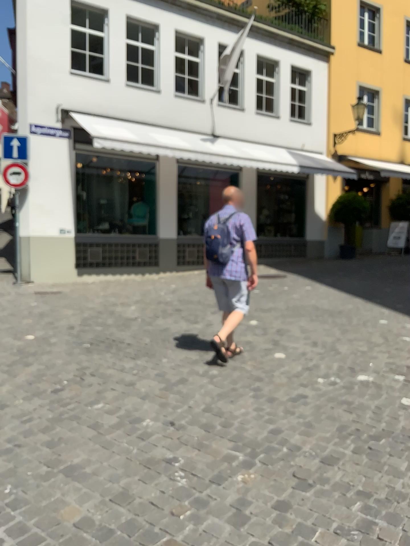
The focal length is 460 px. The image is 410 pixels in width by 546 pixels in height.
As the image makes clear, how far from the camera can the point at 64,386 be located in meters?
3.69

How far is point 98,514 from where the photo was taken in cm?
214

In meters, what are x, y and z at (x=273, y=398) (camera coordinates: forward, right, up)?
(3.47, 0.51, -0.96)

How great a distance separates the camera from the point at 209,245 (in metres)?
4.26

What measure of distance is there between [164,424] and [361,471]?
1.23m

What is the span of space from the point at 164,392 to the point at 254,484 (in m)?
1.34

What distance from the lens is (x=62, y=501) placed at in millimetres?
2232

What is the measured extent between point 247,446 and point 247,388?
0.93 meters

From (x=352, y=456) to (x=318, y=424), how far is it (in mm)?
413

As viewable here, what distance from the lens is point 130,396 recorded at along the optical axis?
3.49 metres

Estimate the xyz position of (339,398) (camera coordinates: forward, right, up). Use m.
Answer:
(3.51, 1.01, -0.97)

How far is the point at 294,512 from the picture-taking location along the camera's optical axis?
2150 mm

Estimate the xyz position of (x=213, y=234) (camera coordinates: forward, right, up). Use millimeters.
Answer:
(4207, 70, 335)

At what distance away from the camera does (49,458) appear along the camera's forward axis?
2.62 metres

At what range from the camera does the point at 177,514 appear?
214cm

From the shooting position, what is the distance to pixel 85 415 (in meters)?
3.17
